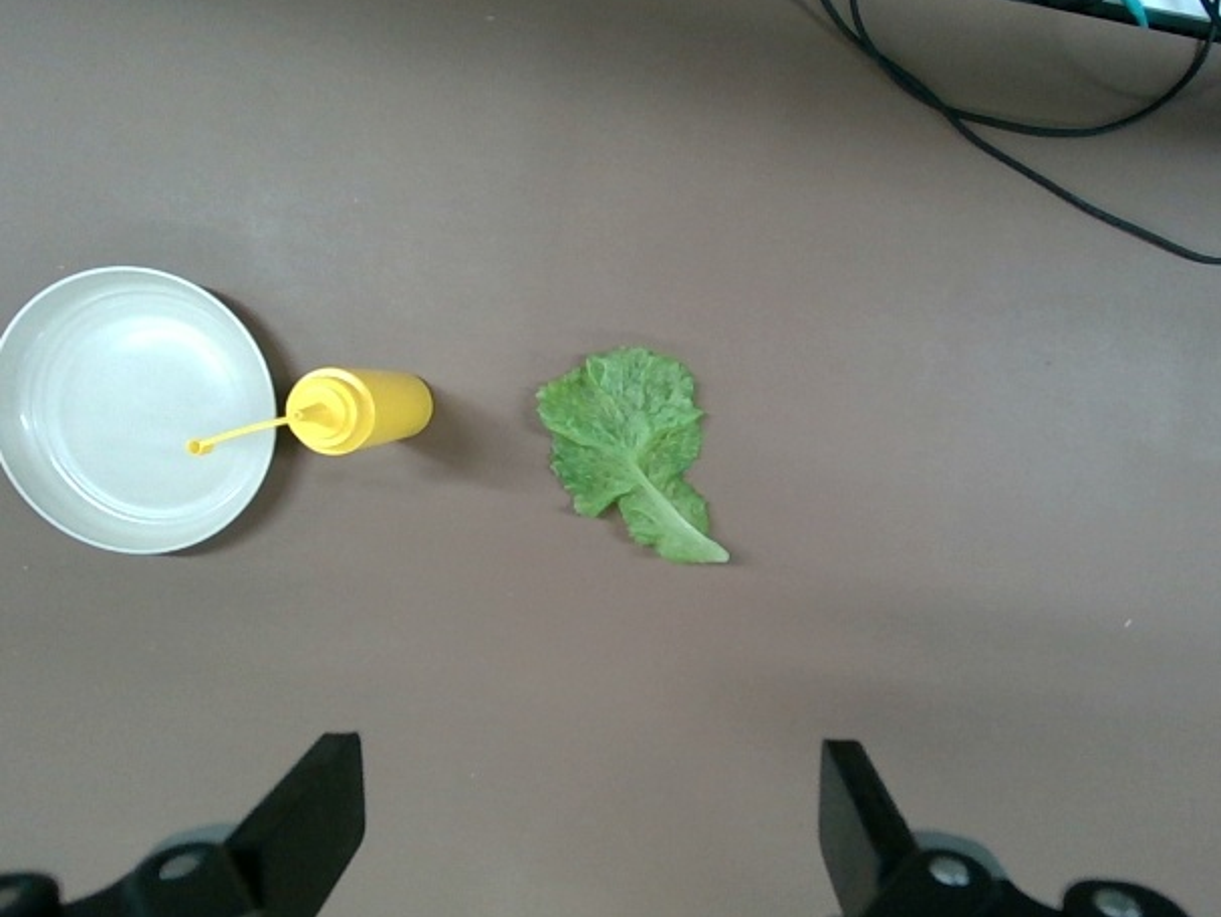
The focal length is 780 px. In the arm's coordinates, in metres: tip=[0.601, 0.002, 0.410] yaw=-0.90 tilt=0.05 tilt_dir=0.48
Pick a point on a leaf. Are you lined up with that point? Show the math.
Leaf: at (619, 414)
Where the gripper would land: (624, 518)
Offset right in the image ≈ -0.003 m
Offset up in the image ≈ 0.074 m
Image right, in the arm's axes = (cos(yaw), sin(yaw)) = (cos(-0.90), sin(-0.90)) = (0.622, -0.783)
Image up, in the arm's axes = (-sin(yaw), cos(yaw)) = (0.783, 0.622)
Move = offset right × image right + offset up × image up = -0.003 × (0.622, -0.783) + 0.074 × (0.783, 0.622) = (0.056, 0.048) m
Target = tip + move = (0.601, 0.002) + (0.056, 0.048) = (0.657, 0.050) m
Distance to move = √(0.056² + 0.048²) = 0.074 m
Lined up (within 0.02 m)? 0.074 ≥ 0.02, so no
